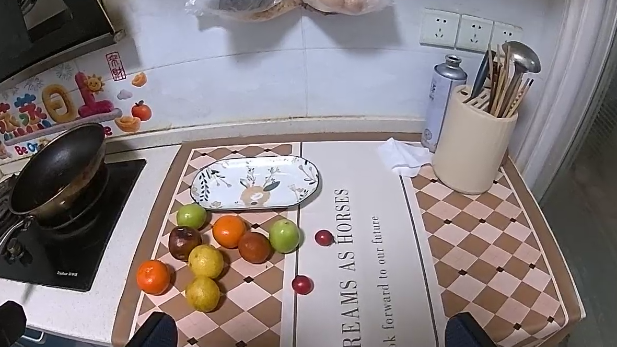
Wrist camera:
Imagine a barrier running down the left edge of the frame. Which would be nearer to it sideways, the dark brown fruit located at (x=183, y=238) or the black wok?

the black wok

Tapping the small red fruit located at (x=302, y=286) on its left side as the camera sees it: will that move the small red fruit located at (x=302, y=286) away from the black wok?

yes

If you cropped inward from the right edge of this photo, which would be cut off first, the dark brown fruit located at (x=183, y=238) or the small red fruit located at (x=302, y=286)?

the small red fruit

